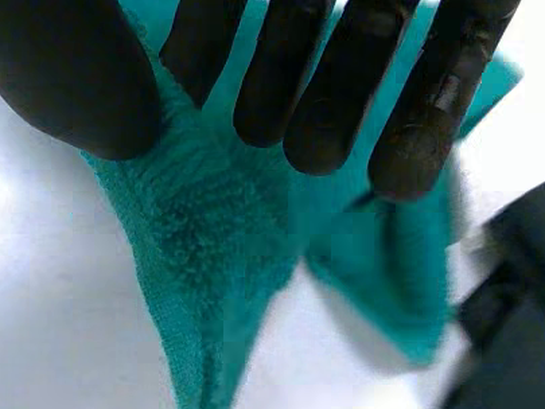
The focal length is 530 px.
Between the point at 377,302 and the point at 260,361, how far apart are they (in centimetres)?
7.5

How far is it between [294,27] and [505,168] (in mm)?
303

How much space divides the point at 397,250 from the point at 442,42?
0.589ft

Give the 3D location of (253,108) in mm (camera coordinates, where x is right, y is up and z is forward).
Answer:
(-5, 26, 140)

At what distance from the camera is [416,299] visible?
27.7cm

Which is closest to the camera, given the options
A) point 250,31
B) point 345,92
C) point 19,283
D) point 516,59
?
point 345,92

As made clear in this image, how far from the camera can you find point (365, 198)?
29.0 cm

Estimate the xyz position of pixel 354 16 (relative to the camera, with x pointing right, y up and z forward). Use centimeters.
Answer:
(1.9, 4.5, 12.6)

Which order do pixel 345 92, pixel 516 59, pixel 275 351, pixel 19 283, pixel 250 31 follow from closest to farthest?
pixel 345 92
pixel 19 283
pixel 275 351
pixel 250 31
pixel 516 59

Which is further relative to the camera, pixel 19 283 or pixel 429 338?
pixel 429 338

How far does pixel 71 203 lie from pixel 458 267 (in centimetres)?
22.2

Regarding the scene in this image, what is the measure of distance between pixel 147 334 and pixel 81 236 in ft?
0.15

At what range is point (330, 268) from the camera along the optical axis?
0.27 m

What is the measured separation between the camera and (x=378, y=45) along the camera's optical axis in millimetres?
127

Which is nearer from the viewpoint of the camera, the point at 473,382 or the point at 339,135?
the point at 339,135

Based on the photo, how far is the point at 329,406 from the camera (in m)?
0.24

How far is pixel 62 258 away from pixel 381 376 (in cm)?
15.7

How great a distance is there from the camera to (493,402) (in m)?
0.26

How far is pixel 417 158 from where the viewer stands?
0.385ft

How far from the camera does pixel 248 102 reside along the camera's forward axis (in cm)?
14.0

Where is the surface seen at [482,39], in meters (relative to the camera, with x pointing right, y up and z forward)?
(0.047, 0.037, 0.119)

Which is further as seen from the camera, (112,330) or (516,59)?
(516,59)

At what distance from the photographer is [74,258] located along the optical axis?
20.2 cm
